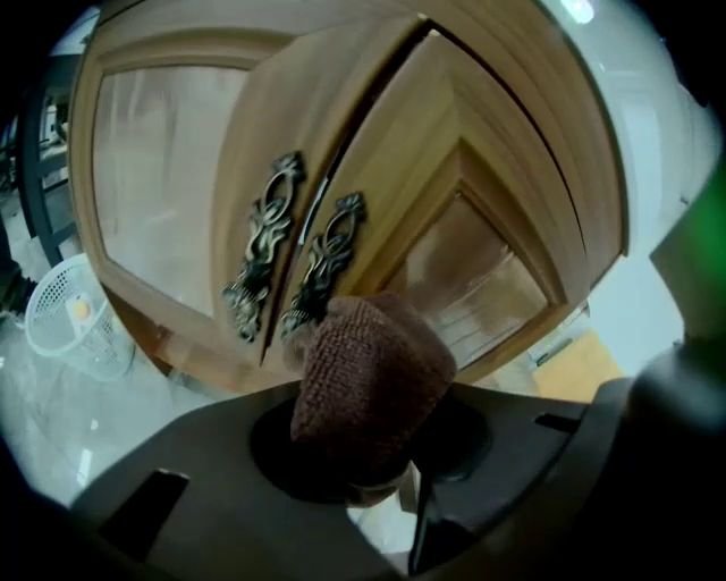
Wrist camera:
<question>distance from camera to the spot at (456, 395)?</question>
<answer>7.6 cm</answer>
